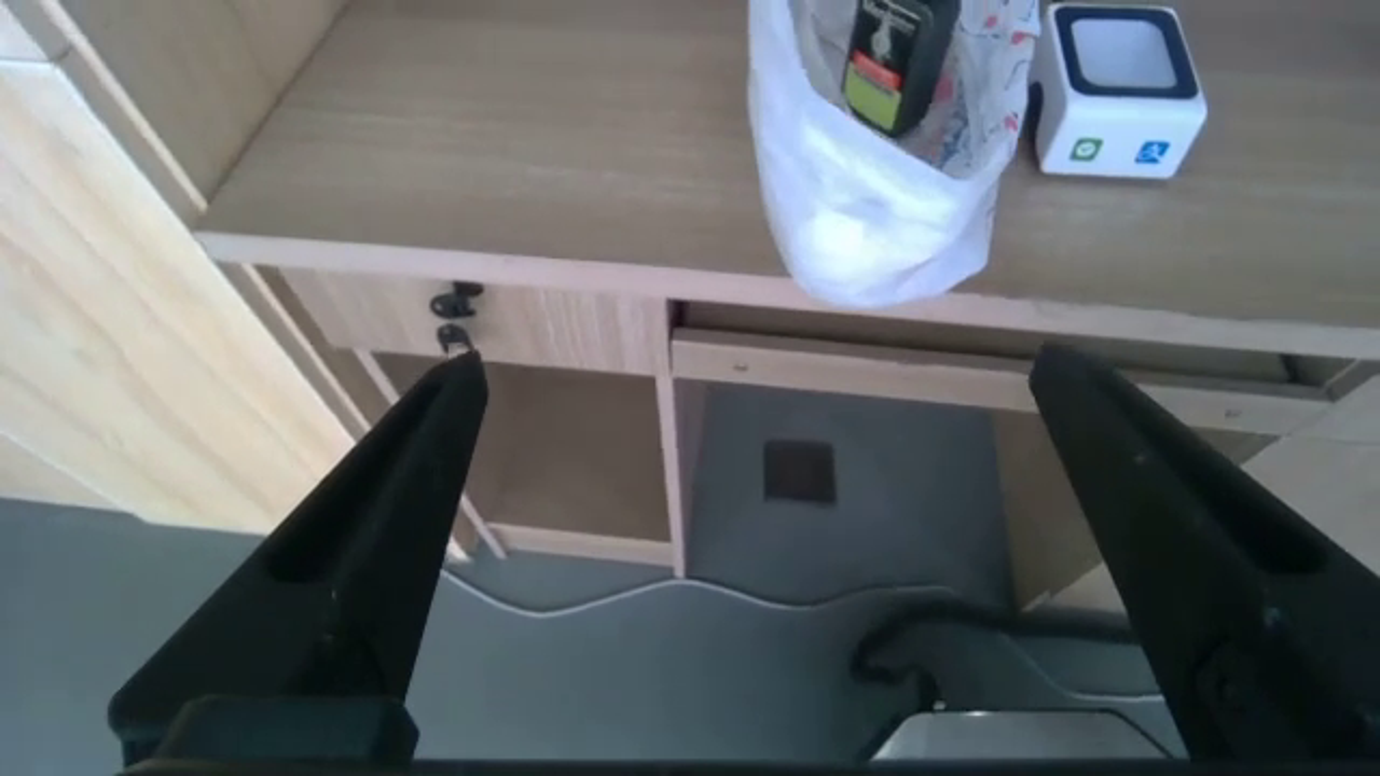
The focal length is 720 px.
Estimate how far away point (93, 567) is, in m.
1.091
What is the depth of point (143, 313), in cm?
56.3
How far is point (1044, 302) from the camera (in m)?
0.430
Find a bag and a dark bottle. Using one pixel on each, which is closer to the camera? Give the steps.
Bag: at (878, 203), depth: about 35.3 cm
Dark bottle: at (898, 76), depth: about 47.0 cm
Comparison: 35.3 < 47.0
Closer to the camera: bag
